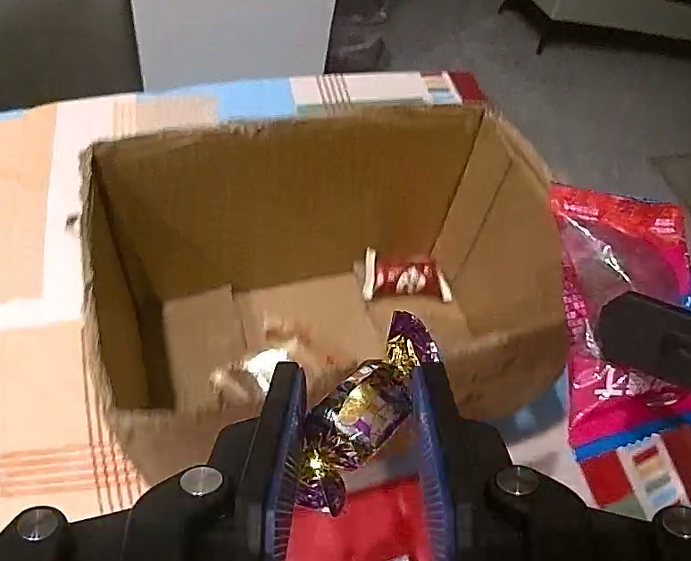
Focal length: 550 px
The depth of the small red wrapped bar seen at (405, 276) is 38.0 cm.
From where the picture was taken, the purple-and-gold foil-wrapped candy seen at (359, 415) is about 12.2 cm away.
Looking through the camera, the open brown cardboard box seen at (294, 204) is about 32.6 cm away.
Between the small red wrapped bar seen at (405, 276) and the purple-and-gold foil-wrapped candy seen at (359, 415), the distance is 26.3 cm.
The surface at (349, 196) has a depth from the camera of 33.7 cm.
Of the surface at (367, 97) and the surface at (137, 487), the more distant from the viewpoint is the surface at (367, 97).
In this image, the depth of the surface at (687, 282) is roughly 13.7 cm.
